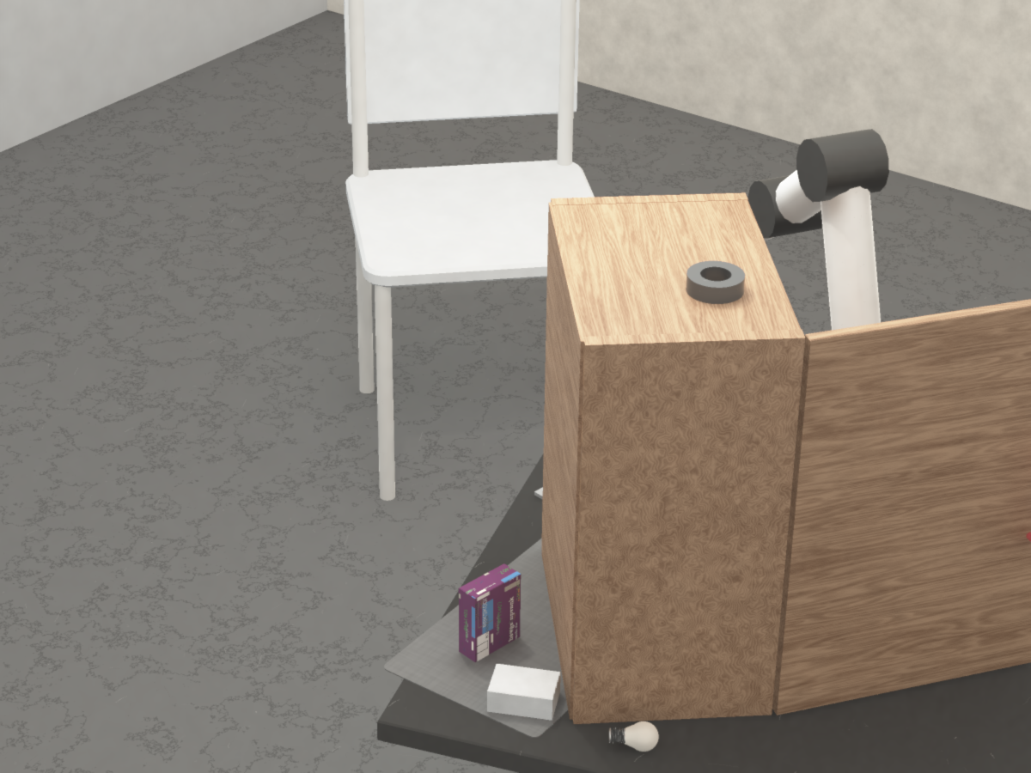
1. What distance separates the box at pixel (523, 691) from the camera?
2.37 metres
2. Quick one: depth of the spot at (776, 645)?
2.34 metres
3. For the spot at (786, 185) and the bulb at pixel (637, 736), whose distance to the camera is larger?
the spot at (786, 185)
